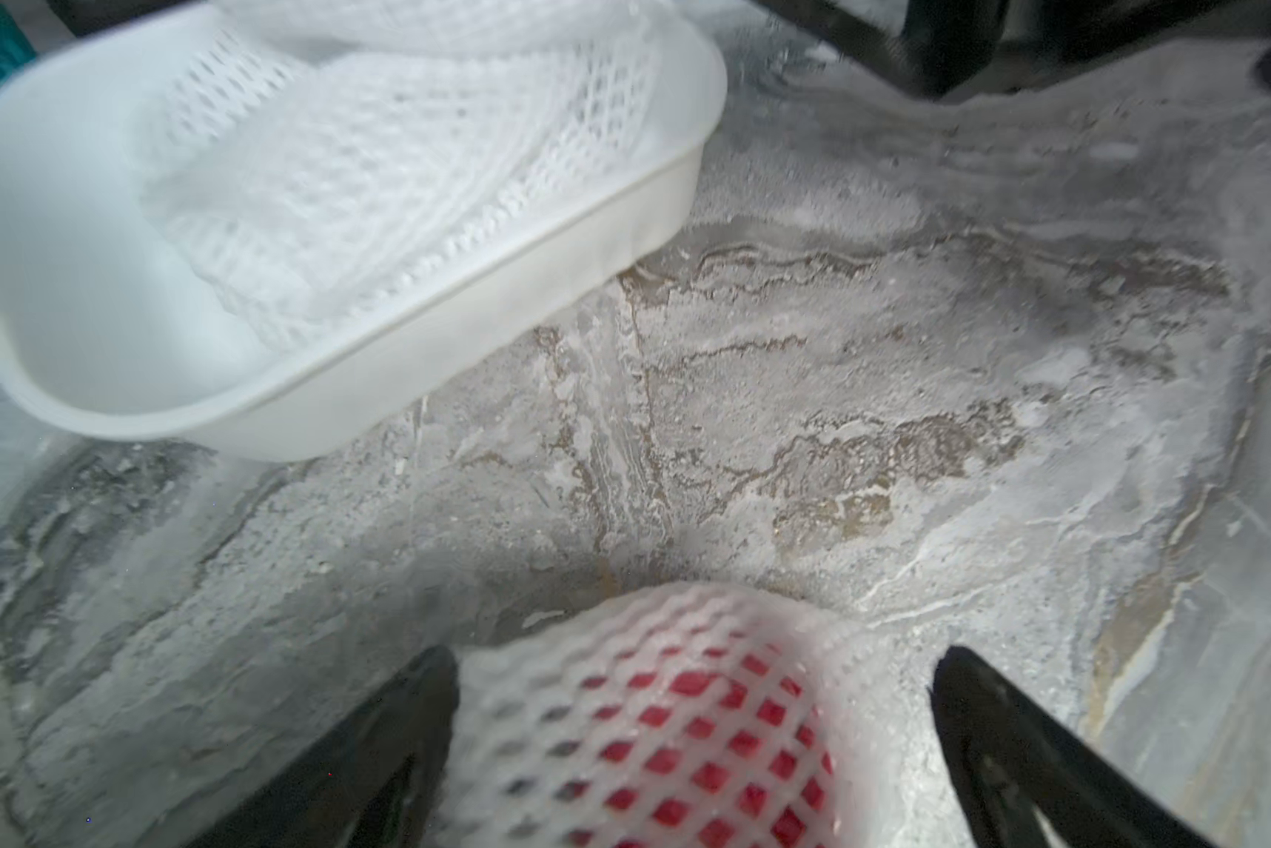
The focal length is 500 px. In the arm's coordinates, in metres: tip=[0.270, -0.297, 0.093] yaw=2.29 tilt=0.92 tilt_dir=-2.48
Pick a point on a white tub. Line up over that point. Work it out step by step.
White tub: pixel (126, 358)
Where the gripper would land: (682, 671)
Gap right in the picture ≈ -0.188 m
Gap up in the picture ≈ 0.089 m
Picture right, in the arm's axes = (cos(yaw), sin(yaw)) = (cos(2.29), sin(2.29)) = (-0.659, 0.752)
Picture up, in the arm's axes = (-sin(yaw), cos(yaw)) = (-0.752, -0.659)
Move = gap right × picture right + gap up × picture up = -0.188 × (-0.659, 0.752) + 0.089 × (-0.752, -0.659) = (0.057, -0.200) m
Target = tip + move = (0.270, -0.297) + (0.057, -0.200) = (0.327, -0.497) m
Length of the move = √(0.057² + (-0.200)²) = 0.208 m
Lined up before moving (within 0.02 m)? 0.208 ≥ 0.02, so no
